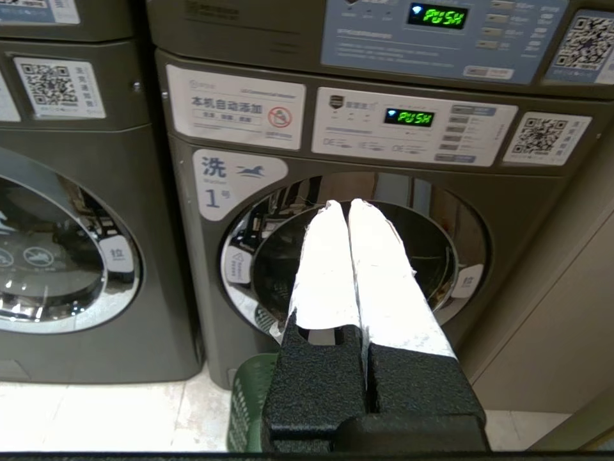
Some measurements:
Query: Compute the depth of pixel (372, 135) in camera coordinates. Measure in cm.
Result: It's roughly 60.1 centimeters from the lens.
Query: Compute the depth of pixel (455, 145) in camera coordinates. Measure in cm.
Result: It's roughly 61.2 centimeters from the lens.
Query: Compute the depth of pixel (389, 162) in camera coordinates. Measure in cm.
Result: It's roughly 63.4 centimeters from the lens.
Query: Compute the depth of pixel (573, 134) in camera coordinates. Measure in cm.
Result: It's roughly 60.7 centimeters from the lens.
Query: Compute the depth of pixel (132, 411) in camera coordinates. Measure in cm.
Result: It's roughly 116.3 centimeters from the lens.
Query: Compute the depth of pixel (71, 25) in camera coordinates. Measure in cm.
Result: It's roughly 52.8 centimeters from the lens.
